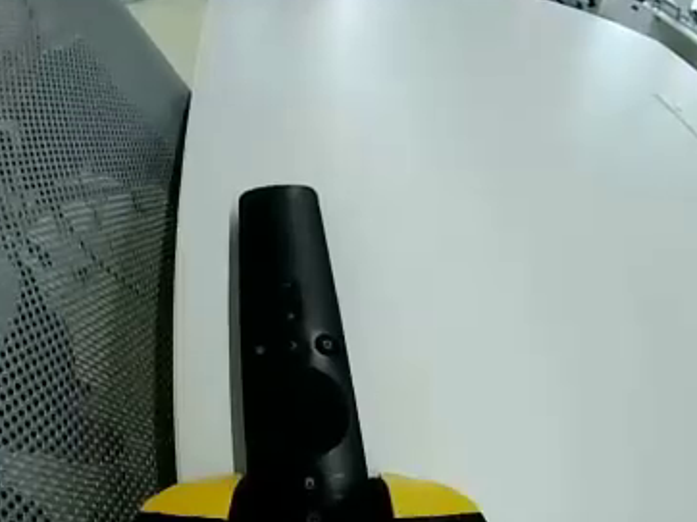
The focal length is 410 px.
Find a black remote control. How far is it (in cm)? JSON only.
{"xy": [307, 478], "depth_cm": 11.1}
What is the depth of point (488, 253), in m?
0.179
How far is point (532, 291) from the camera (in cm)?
16.6
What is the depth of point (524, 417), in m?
0.134
